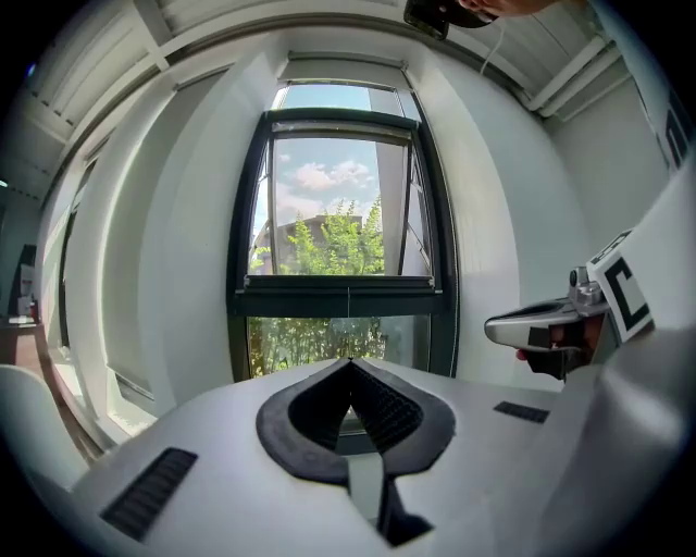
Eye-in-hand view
the surface at (275, 360) further from lens than the surface at (240, 184)
Reply YES or NO. -> YES
the surface at (473, 272) further from lens than the surface at (256, 366)
Reply YES or NO. -> NO
What's the straight distance from the surface at (256, 366) over to the surface at (240, 184)? Report lengths in cm. Roughly is fine. -> As the crow flies, the surface at (256, 366) to the surface at (240, 184) is 69 cm.
